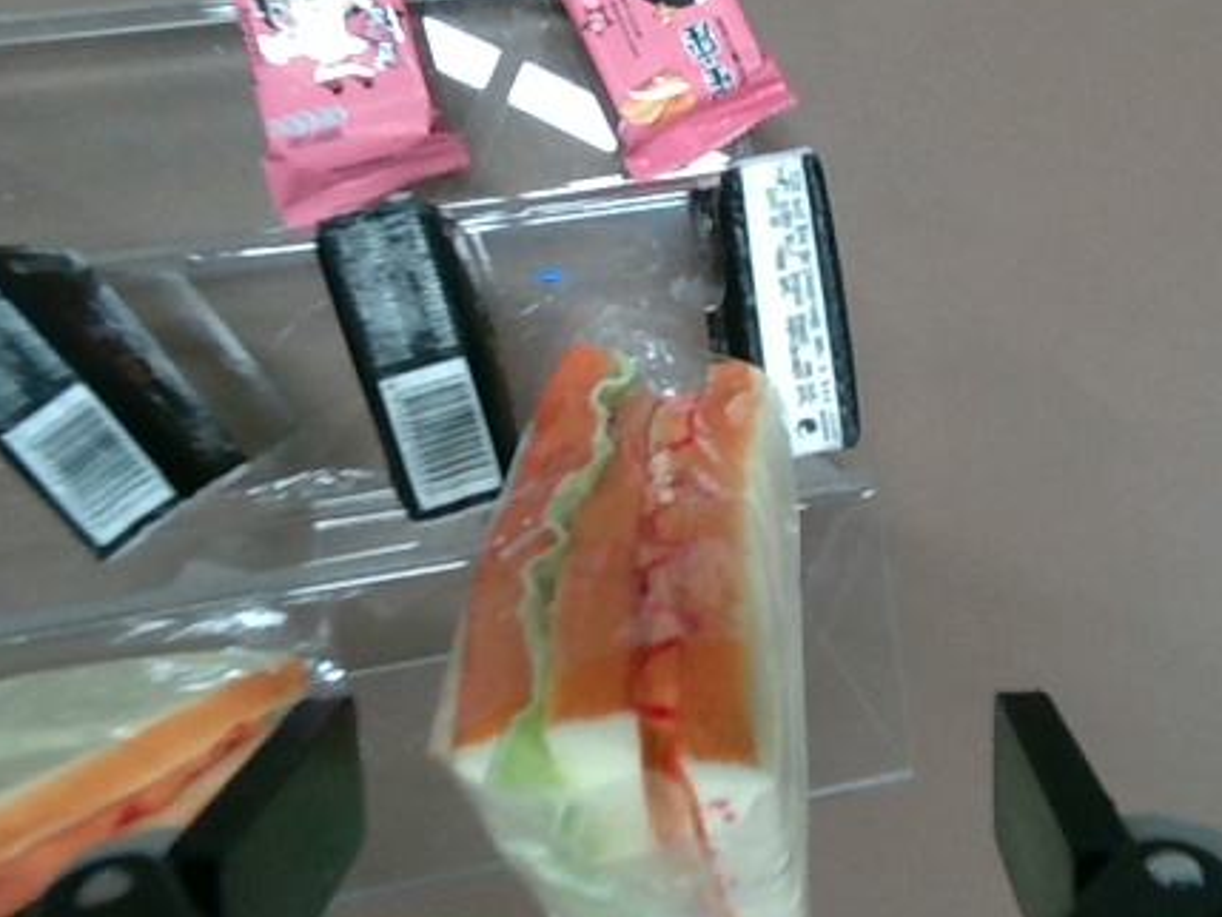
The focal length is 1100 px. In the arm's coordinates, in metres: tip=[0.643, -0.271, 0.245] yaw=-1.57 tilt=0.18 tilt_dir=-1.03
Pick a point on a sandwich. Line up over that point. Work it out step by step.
Sandwich: at (636, 642)
Spot straight below the gripper: (687, 705)
Error right in the image ≈ -0.006 m
Error up in the image ≈ 0.006 m
Image right, in the arm's axes = (cos(yaw), sin(yaw)) = (cos(-1.57), sin(-1.57)) = (0.001, -1.000)
Image up, in the arm's axes = (-sin(yaw), cos(yaw)) = (1.000, 0.001)
Move = error right × image right + error up × image up = -0.006 × (0.001, -1.000) + 0.006 × (1.000, 0.001) = (0.006, 0.006) m
Goal = tip + move = (0.643, -0.271) + (0.006, 0.006) = (0.649, -0.265) m
Distance to move = √(0.006² + 0.006²) = 0.008 m
Lined up already (within 0.02 m)? 0.008 < 0.02, so yes
